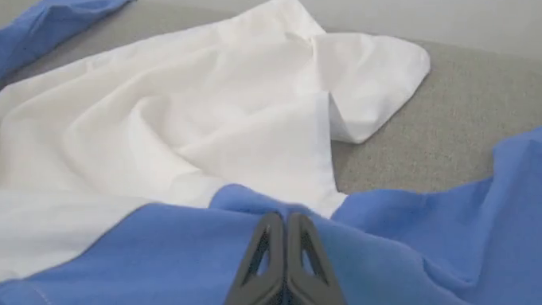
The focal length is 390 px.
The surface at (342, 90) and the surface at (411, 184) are 97 mm apart.
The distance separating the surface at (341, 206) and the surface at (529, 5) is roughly 405 mm.
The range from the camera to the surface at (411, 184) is 246 mm.
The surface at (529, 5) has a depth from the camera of 449 mm.
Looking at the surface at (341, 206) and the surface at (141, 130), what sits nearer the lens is the surface at (341, 206).
